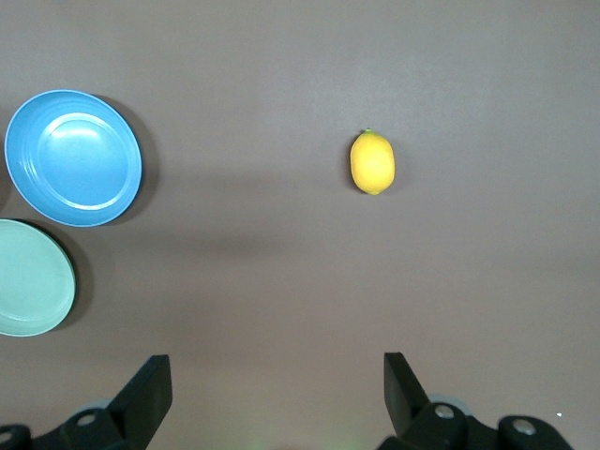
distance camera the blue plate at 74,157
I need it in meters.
approx. 0.544 m
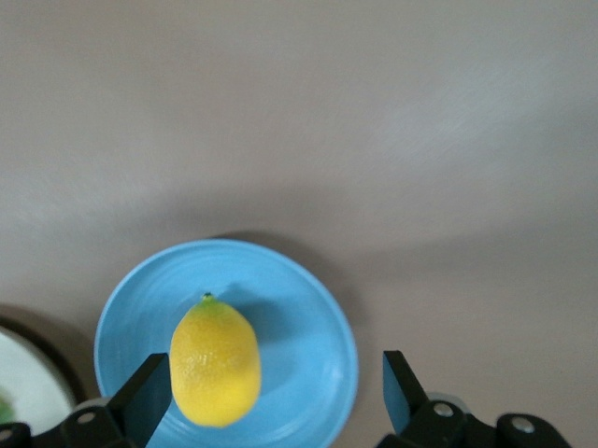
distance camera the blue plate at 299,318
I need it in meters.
approx. 0.277 m
